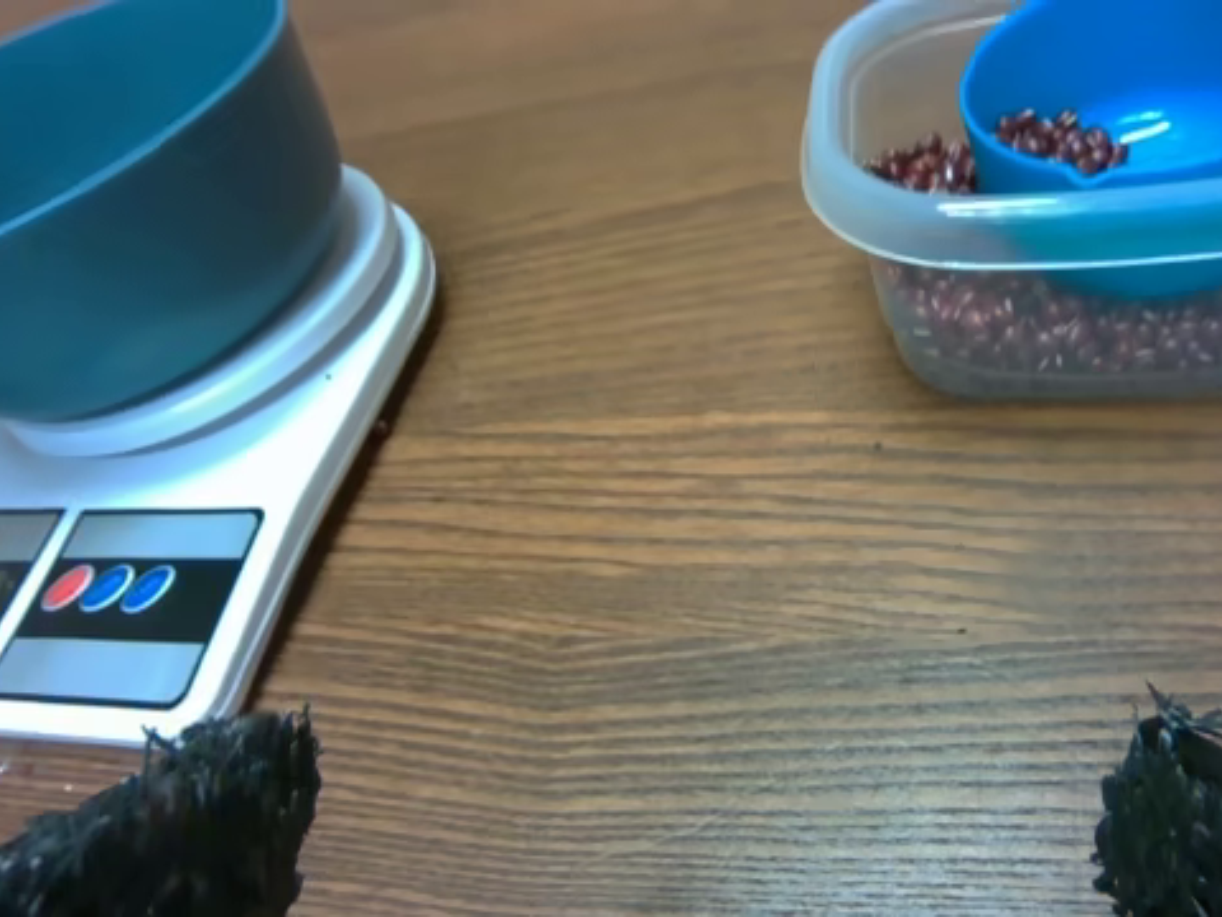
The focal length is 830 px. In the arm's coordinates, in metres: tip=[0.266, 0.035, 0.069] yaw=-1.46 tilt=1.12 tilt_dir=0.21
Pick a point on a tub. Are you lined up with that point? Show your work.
Tub: at (1139, 281)
Spot straight below the gripper: (805, 907)
Error right in the image ≈ 0.084 m
Error up in the image ≈ 0.109 m
Image right, in the arm's axes = (cos(yaw), sin(yaw)) = (cos(-1.46), sin(-1.46)) = (0.111, -0.994)
Image up, in the arm's axes = (-sin(yaw), cos(yaw)) = (0.994, 0.111)
Move = error right * image right + error up * image up = 0.084 * (0.111, -0.994) + 0.109 * (0.994, 0.111) = (0.118, -0.071) m
Target = tip + move = (0.266, 0.035) + (0.118, -0.071) = (0.384, -0.036) m
Distance to move = sqrt(0.118^2 + (-0.071)^2) = 0.138 m
Lined up (within 0.02 m)? 0.138 >= 0.02, so no
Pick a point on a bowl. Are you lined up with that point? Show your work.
Bowl: at (123, 230)
Spot straight below the gripper: (805, 907)
Error right in the image ≈ -0.149 m
Error up in the image ≈ 0.133 m
Image right, in the arm's axes = (cos(yaw), sin(yaw)) = (cos(-1.46), sin(-1.46)) = (0.111, -0.994)
Image up, in the arm's axes = (-sin(yaw), cos(yaw)) = (0.994, 0.111)
Move = error right * image right + error up * image up = -0.149 * (0.111, -0.994) + 0.133 * (0.994, 0.111) = (0.116, 0.163) m
Target = tip + move = (0.266, 0.035) + (0.116, 0.163) = (0.382, 0.198) m
Distance to move = sqrt(0.116^2 + 0.163^2) = 0.200 m
Lined up (within 0.02 m)? 0.200 >= 0.02, so no
